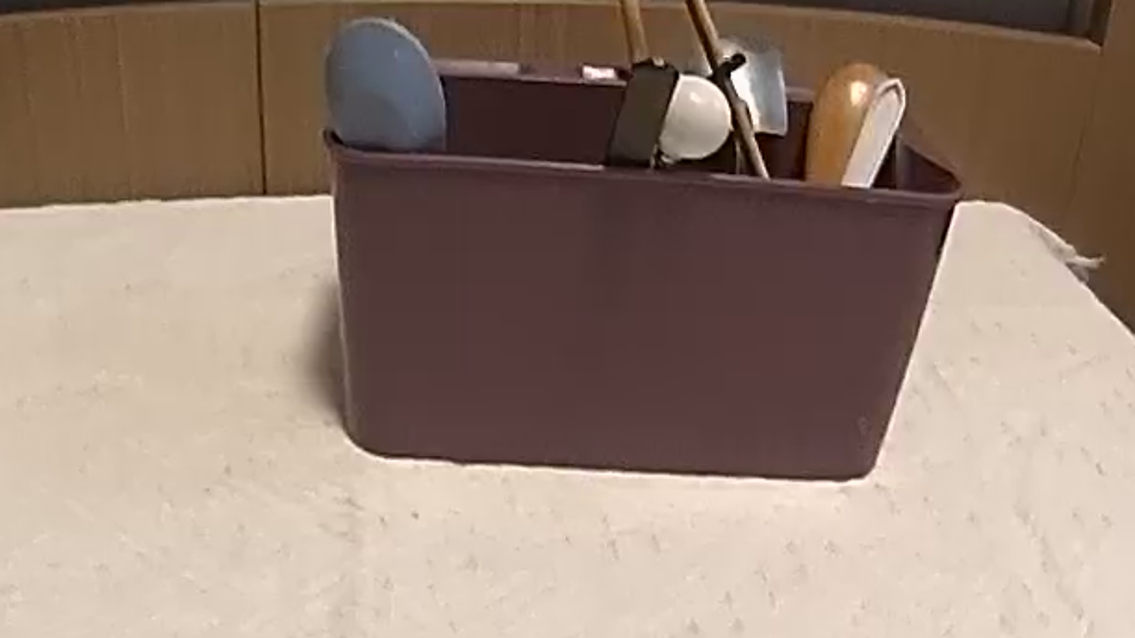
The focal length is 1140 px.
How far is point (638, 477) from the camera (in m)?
0.362
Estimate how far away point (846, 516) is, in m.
0.347
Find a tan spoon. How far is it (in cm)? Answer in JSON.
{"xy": [839, 102], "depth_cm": 35.6}
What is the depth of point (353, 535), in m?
0.336
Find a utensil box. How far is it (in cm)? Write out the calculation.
Location: (540, 303)
Edge pixels: (337, 257), (928, 289)
Span in the image = √((928 − 337)² + (289 − 257)²) = 592 px
Physical span ≈ 17.8 cm
Distance from the camera = focal length × physical span ÷ span in the image = 1140 × 17.8 ÷ 592 = 34.3 cm
